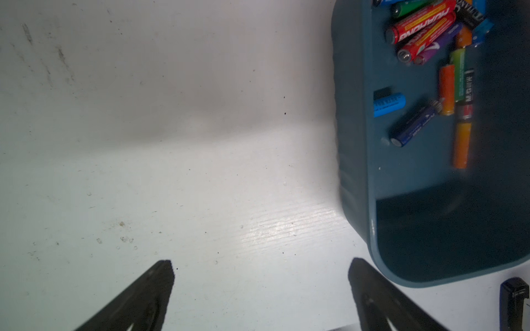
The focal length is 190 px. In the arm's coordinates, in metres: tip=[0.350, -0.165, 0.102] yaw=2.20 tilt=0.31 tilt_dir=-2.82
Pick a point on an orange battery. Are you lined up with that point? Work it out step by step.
Orange battery: at (446, 84)
Spot straight below the gripper: (253, 201)
Gap right in the picture ≈ 0.178 m
Gap up in the picture ≈ 0.104 m
Picture right, in the arm's axes = (cos(yaw), sin(yaw)) = (cos(2.20), sin(2.20)) = (-0.589, 0.808)
Picture up, in the arm's axes = (-sin(yaw), cos(yaw)) = (-0.808, -0.589)
Move = gap right * picture right + gap up * picture up = 0.178 * (-0.589, 0.808) + 0.104 * (-0.808, -0.589) = (-0.189, 0.083) m
New position = tip + move = (0.350, -0.165) + (-0.189, 0.083) = (0.161, -0.082) m
Length of the move = sqrt((-0.189)^2 + 0.083^2) = 0.206 m
Lined up (within 0.02 m)? 0.206 >= 0.02, so no
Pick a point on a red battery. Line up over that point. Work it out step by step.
Red battery: at (428, 15)
Spot straight below the gripper: (253, 201)
Gap right in the picture ≈ 0.140 m
Gap up in the picture ≈ 0.150 m
Picture right, in the arm's axes = (cos(yaw), sin(yaw)) = (cos(2.20), sin(2.20)) = (-0.589, 0.808)
Picture up, in the arm's axes = (-sin(yaw), cos(yaw)) = (-0.808, -0.589)
Move = gap right * picture right + gap up * picture up = 0.140 * (-0.589, 0.808) + 0.150 * (-0.808, -0.589) = (-0.204, 0.025) m
New position = tip + move = (0.350, -0.165) + (-0.204, 0.025) = (0.146, -0.140) m
Length of the move = sqrt((-0.204)^2 + 0.025^2) = 0.206 m
Lined up before moving (within 0.02 m)? 0.206 >= 0.02, so no
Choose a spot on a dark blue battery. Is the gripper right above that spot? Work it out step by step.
Dark blue battery: at (428, 113)
Spot straight below the gripper: (253, 201)
Gap right in the picture ≈ 0.160 m
Gap up in the picture ≈ 0.079 m
Picture right, in the arm's axes = (cos(yaw), sin(yaw)) = (cos(2.20), sin(2.20)) = (-0.589, 0.808)
Picture up, in the arm's axes = (-sin(yaw), cos(yaw)) = (-0.808, -0.589)
Move = gap right * picture right + gap up * picture up = 0.160 * (-0.589, 0.808) + 0.079 * (-0.808, -0.589) = (-0.158, 0.083) m
New position = tip + move = (0.350, -0.165) + (-0.158, 0.083) = (0.192, -0.082) m
Length of the move = sqrt((-0.158)^2 + 0.083^2) = 0.178 m
Lined up (within 0.02 m)? 0.178 >= 0.02, so no
